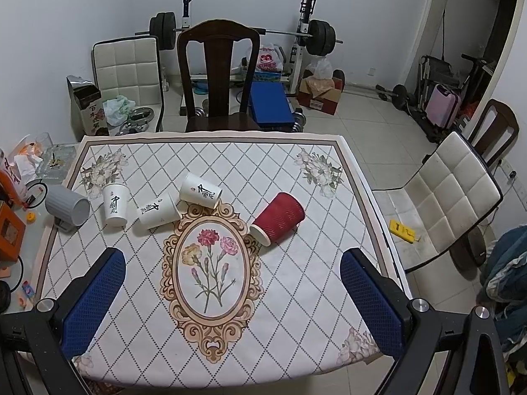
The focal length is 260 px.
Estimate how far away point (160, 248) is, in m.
0.55
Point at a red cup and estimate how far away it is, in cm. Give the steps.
Location: (278, 217)
Edges: (264, 208), (290, 233)
Apparent span = √((290 - 264)² + (233 - 208)²) = 36 px
Physical span ≈ 8.2 cm
Distance = focal length × physical span / apparent span = 260 × 8.2 / 36 = 59.2 cm
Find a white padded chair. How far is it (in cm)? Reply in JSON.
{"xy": [447, 192], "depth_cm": 83.3}
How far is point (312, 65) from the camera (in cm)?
209.6
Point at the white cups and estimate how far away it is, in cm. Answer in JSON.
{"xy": [116, 204], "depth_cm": 55.6}
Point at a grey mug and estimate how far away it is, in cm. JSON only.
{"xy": [68, 205], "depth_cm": 52.0}
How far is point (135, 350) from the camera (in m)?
0.39
